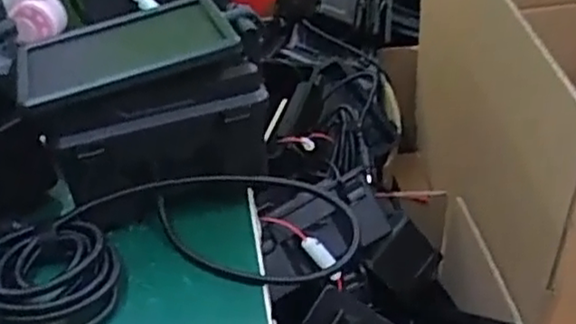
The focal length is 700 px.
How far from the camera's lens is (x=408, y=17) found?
120.9 centimetres

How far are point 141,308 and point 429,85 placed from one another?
0.783 meters

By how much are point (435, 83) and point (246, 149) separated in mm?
687

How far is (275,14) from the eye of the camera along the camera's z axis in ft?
3.994

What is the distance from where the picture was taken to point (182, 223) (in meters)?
0.590

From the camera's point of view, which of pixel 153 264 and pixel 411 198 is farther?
pixel 411 198

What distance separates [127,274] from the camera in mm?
540

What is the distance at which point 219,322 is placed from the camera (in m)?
0.504

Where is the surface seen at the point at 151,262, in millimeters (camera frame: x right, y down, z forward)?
(-109, 80, 551)

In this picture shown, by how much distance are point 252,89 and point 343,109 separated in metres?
0.391

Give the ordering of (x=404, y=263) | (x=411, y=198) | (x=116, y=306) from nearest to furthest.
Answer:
(x=116, y=306)
(x=404, y=263)
(x=411, y=198)

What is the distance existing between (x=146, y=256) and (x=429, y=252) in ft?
1.262

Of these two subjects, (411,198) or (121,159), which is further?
(411,198)

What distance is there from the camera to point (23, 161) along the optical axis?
582 mm

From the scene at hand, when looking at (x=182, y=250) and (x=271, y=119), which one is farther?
(x=271, y=119)

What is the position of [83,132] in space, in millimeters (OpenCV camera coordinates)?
(-152, -22, 517)

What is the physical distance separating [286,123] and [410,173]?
418mm

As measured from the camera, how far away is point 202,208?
0.593 m

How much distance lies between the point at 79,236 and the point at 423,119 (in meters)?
0.768

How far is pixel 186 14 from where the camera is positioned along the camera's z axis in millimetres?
581

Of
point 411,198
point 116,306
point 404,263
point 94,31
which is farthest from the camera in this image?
point 411,198

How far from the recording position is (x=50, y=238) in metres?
0.542

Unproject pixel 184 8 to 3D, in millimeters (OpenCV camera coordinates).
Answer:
(-86, -125, 582)
